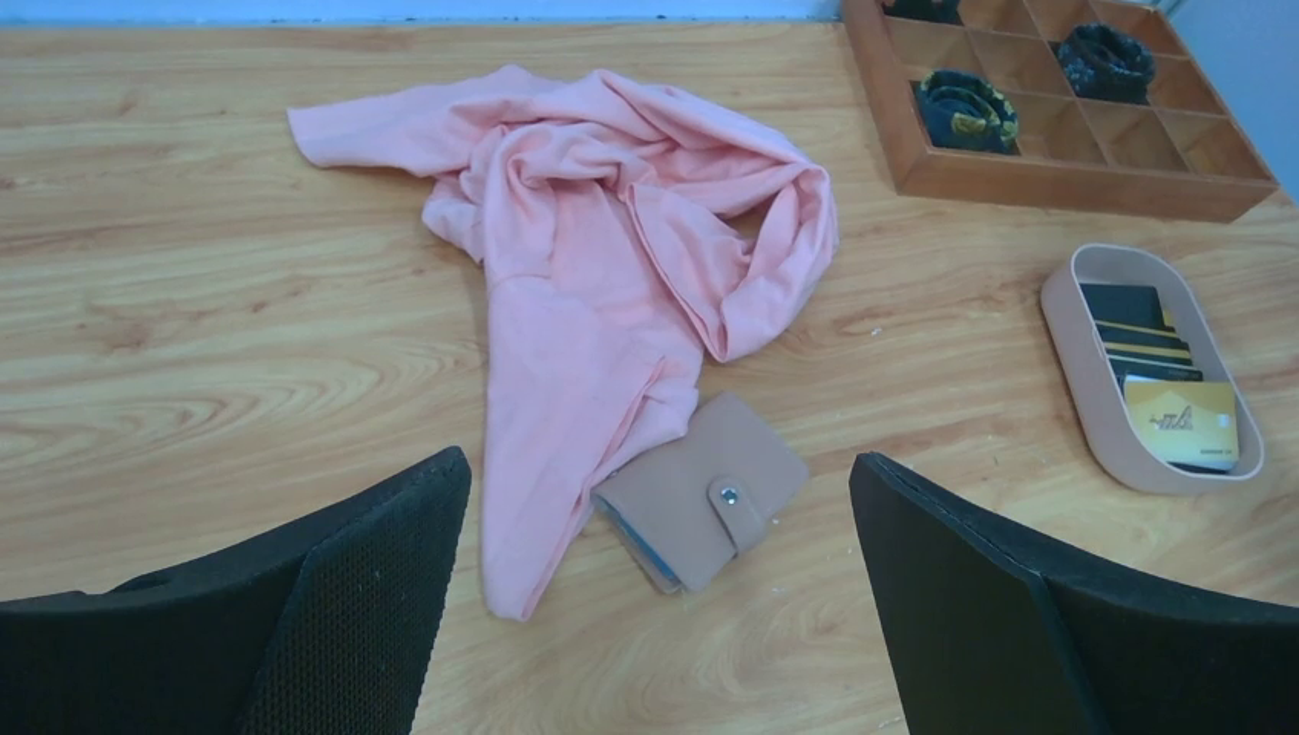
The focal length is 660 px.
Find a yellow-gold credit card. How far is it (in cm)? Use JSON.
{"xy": [1178, 412], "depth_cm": 44.1}
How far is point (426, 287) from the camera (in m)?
0.43
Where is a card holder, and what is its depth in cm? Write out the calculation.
Pixel: (691, 498)
Opposite edges: (668, 444), (748, 549)
Apparent size = √((748 - 668)² + (549 - 444)²) = 132 px
Real size ≈ 7.4 cm
Distance from the camera = focal length × real size / apparent size = 660 × 7.4 / 132 = 37.0 cm
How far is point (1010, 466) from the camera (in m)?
0.45
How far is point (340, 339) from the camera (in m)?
0.40
